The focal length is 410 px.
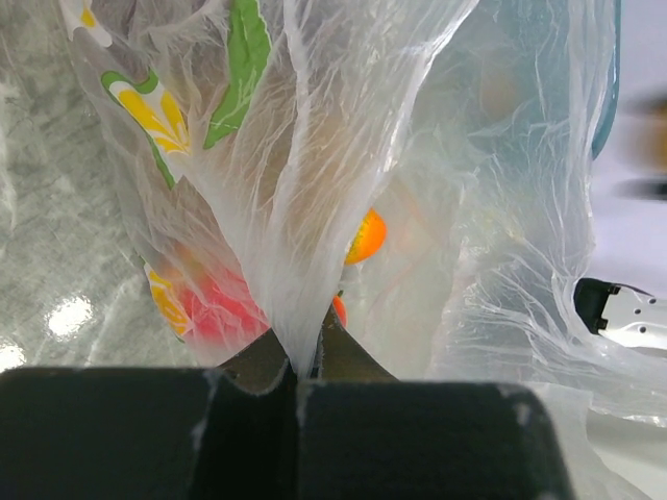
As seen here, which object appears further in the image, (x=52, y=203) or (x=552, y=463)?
(x=52, y=203)

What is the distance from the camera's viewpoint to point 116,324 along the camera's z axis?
275mm

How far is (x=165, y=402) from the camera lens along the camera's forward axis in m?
0.032

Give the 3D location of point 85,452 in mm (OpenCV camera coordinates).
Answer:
(-18, 15, 30)

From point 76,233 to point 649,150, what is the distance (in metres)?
0.794

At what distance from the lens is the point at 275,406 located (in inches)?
1.94

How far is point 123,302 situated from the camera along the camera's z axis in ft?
0.904

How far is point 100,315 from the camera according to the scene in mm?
268

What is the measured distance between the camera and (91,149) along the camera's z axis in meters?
0.246

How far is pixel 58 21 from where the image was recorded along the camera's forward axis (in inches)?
8.82

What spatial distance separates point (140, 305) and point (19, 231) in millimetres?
84

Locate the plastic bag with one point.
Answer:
[313,198]

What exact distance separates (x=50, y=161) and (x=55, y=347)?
115 millimetres

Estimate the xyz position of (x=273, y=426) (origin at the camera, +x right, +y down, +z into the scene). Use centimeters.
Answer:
(-0.7, 2.2, 5.1)

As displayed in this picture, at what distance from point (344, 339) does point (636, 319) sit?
517 mm

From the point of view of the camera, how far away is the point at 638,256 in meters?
0.770

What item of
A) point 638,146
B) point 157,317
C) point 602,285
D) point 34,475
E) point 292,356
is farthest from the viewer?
point 638,146

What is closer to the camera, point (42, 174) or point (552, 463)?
point (552, 463)
